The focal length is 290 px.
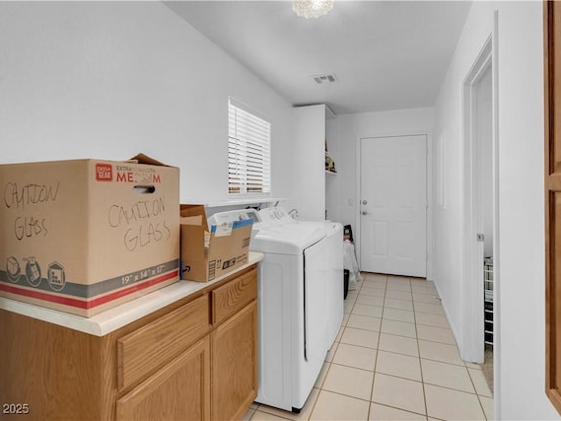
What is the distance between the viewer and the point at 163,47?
5.85ft

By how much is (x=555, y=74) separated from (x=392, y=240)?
12.2 feet

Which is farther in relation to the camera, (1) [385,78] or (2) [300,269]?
(1) [385,78]

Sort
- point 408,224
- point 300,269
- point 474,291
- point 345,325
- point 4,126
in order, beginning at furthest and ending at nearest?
1. point 408,224
2. point 345,325
3. point 474,291
4. point 300,269
5. point 4,126

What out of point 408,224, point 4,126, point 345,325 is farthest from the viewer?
point 408,224

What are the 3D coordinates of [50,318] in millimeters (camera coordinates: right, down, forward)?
(-676, 319, 882)

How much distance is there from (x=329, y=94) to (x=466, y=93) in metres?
1.59

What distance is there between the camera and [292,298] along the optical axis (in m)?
1.61

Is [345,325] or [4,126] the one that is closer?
[4,126]

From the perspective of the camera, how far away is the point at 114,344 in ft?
2.86

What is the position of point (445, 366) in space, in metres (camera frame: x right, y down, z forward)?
(1.18, 1.11, 2.05)

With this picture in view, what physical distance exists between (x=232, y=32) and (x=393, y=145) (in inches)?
114

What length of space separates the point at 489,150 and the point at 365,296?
6.51 feet

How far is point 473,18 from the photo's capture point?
1.74m

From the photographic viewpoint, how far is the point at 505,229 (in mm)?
1242

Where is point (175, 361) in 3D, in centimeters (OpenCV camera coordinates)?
(-38, 55, 109)

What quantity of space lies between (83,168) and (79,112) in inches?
28.1

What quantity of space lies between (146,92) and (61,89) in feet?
1.50

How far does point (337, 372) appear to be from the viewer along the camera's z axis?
6.64ft

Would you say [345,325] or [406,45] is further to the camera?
[345,325]

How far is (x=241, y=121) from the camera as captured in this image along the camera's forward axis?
104 inches

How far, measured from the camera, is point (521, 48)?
1.08m

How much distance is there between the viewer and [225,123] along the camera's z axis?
238 cm
